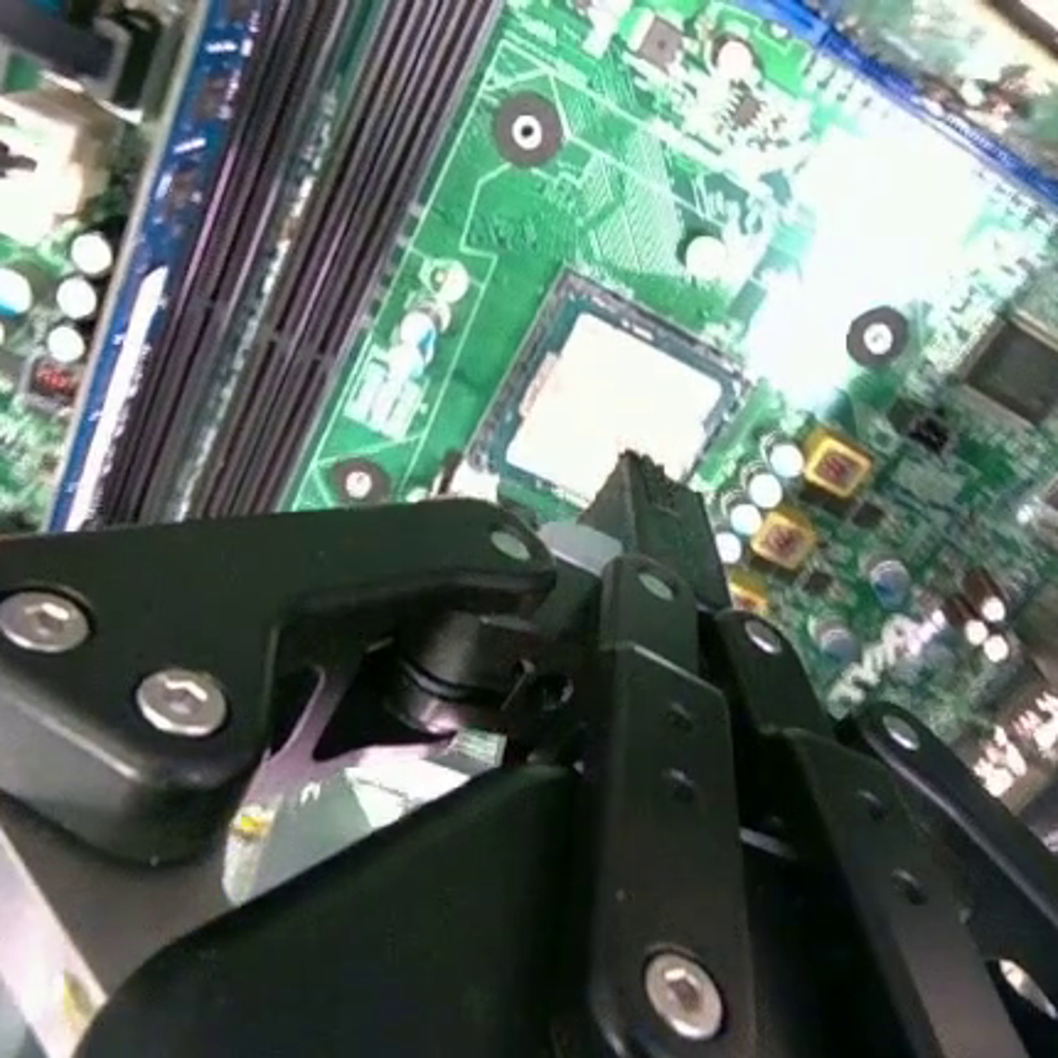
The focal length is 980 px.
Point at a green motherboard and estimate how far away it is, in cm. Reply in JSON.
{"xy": [692, 247], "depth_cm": 17.6}
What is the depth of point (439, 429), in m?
0.193
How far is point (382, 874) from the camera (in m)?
0.070
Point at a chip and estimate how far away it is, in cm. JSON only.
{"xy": [1022, 370], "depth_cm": 18.7}
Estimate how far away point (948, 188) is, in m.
0.171
